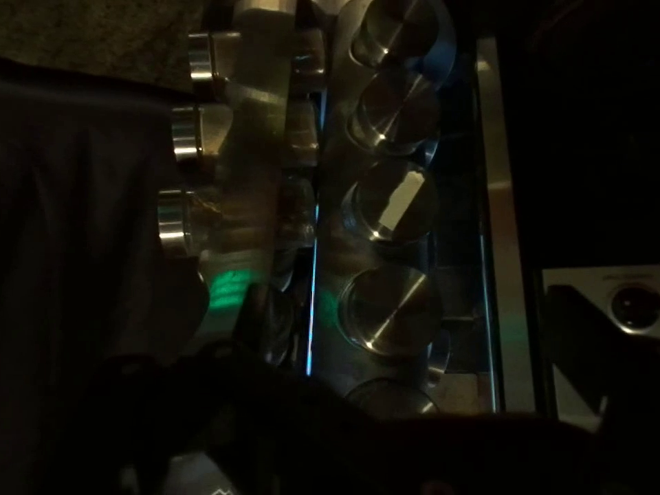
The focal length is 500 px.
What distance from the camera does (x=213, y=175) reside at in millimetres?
303

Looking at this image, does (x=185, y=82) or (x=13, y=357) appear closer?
(x=185, y=82)

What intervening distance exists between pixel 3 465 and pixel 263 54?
0.543 meters

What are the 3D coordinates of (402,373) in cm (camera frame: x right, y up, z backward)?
(3.5, -6.1, -24.5)

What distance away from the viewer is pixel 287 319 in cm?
27.6

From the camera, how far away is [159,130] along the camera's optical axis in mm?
494

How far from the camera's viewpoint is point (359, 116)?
0.926ft

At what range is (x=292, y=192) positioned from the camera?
29.8 centimetres

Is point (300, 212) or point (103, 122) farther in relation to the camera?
point (103, 122)

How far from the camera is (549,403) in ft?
0.716

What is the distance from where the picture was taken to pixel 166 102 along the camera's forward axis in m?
0.473

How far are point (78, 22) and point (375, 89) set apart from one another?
0.274 meters

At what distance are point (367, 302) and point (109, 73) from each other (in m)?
0.356

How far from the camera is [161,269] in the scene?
51.1 cm

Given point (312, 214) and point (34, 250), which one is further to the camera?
point (34, 250)

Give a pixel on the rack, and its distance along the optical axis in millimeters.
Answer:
[335, 264], 277 millimeters

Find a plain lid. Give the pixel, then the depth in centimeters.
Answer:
[393, 311], 24.0 centimeters

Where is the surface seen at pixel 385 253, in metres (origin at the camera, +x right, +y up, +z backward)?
(0.029, -0.003, -0.265)

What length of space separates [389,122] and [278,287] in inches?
4.46
